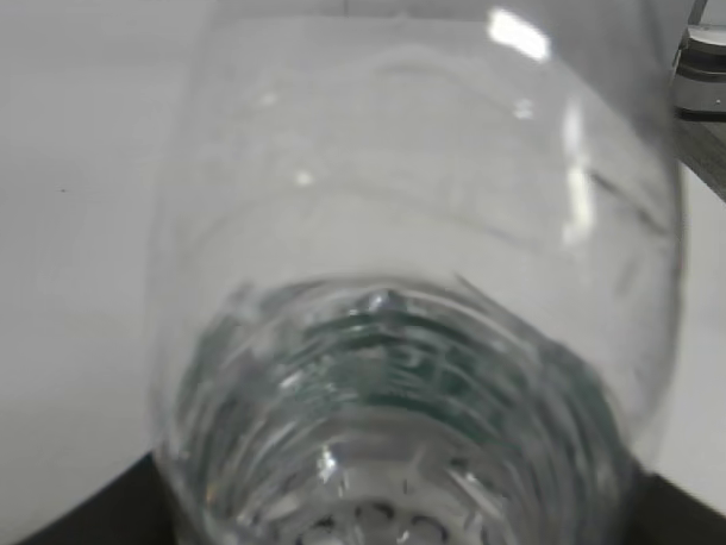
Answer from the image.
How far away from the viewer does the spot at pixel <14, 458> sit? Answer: Approx. 17.6 cm.
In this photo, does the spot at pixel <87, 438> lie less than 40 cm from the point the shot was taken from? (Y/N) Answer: Y.
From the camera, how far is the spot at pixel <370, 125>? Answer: Approx. 35.2 cm.
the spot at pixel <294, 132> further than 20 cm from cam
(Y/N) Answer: Y.
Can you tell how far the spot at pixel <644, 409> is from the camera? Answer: Approx. 20.5 cm.
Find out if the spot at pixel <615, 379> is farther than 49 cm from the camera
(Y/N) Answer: N.
